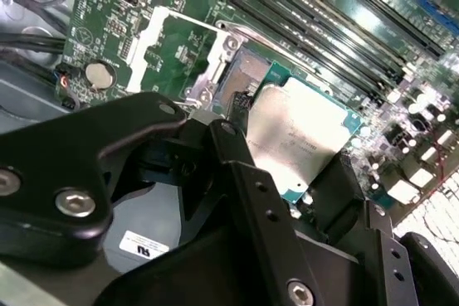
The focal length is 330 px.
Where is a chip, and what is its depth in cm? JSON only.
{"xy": [296, 133], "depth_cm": 14.7}
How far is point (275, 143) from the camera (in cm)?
15.0
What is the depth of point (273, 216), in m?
0.086
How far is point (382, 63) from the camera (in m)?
0.248
